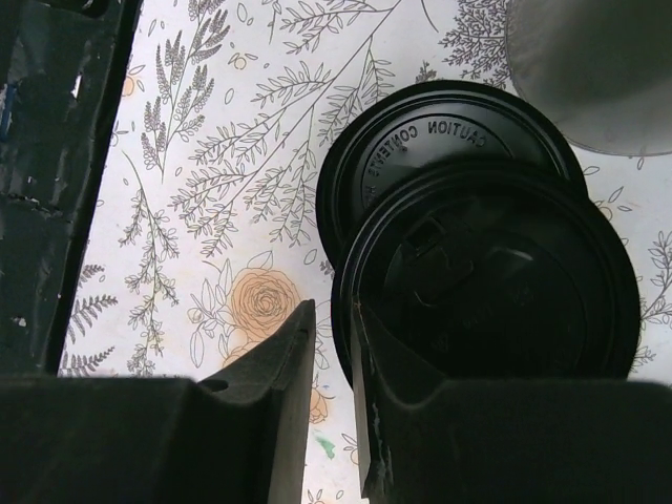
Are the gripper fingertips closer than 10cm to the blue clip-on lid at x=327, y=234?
There isn't a blue clip-on lid in this view.
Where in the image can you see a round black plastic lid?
x=494, y=284
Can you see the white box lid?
no
